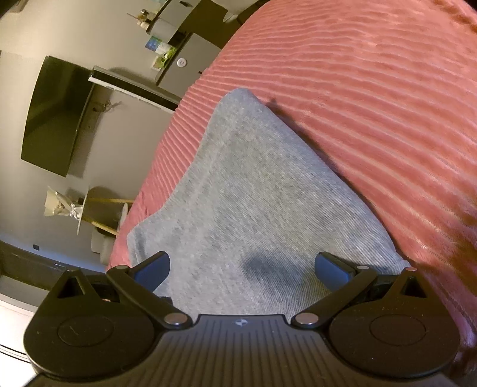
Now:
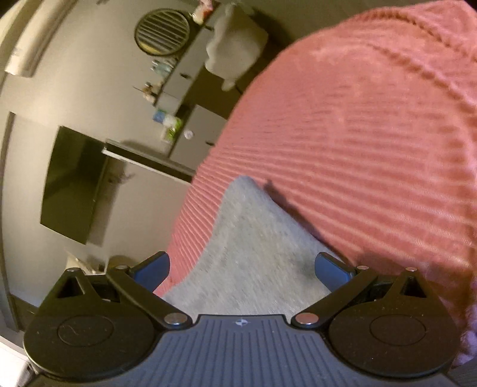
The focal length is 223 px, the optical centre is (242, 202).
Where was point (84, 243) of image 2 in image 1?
[64, 175]
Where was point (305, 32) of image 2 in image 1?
out of view
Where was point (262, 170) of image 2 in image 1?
[264, 88]
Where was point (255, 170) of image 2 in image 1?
[255, 88]
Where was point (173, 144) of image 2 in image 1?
[164, 72]
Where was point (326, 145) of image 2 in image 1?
[351, 66]
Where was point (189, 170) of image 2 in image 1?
[177, 99]
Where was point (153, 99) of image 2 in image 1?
[147, 26]
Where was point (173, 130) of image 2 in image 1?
[165, 58]
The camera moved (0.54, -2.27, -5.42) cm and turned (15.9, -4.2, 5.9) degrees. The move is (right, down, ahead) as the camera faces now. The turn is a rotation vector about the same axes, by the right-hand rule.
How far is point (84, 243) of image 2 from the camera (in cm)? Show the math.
In image 1: (64, 175)
Lens distortion: too large to triangulate
Depth: about 161.6 cm
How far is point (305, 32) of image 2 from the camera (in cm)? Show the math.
In image 1: out of view, so can't triangulate
Depth: about 102.7 cm
